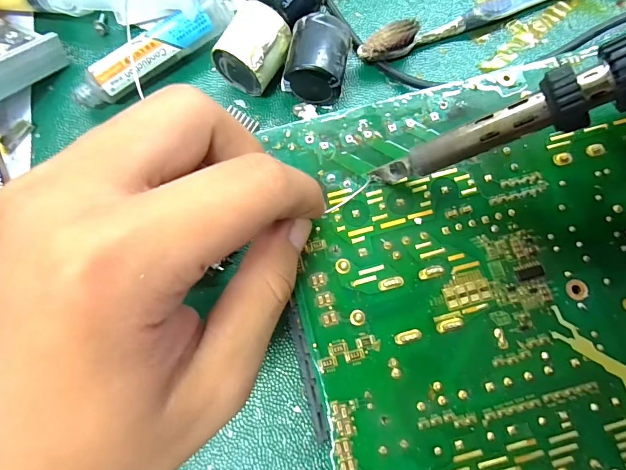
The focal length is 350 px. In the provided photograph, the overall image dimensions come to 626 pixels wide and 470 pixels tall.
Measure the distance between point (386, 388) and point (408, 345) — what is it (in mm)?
16

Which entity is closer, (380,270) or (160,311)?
(160,311)

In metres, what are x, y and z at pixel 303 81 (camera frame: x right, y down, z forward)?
(-0.005, -0.076, 0.171)

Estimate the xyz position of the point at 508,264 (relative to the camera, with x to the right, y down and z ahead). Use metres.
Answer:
(0.074, 0.011, 0.129)

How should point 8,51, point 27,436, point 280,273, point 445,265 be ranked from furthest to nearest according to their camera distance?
point 8,51
point 445,265
point 280,273
point 27,436

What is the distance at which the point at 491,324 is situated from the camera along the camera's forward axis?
0.12m

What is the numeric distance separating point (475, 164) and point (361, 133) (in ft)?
0.16

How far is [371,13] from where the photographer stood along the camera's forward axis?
0.20 meters

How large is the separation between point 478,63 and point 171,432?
0.22m

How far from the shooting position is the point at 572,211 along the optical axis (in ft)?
0.43

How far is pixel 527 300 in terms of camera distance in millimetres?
125

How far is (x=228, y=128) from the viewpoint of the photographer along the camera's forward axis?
10.2 cm

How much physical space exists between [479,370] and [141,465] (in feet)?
0.35

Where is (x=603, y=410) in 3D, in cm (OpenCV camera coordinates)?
(9.8, 5.9, 11.6)

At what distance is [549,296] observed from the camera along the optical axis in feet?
0.41

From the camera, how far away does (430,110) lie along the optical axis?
0.15 meters

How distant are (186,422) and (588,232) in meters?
0.15

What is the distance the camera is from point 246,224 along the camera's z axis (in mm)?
81

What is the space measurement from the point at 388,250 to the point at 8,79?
19.7cm

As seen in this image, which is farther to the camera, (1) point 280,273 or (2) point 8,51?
(2) point 8,51

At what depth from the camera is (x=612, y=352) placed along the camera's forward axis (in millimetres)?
120

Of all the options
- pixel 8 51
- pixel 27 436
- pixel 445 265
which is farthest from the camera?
pixel 8 51

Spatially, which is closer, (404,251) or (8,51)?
(404,251)
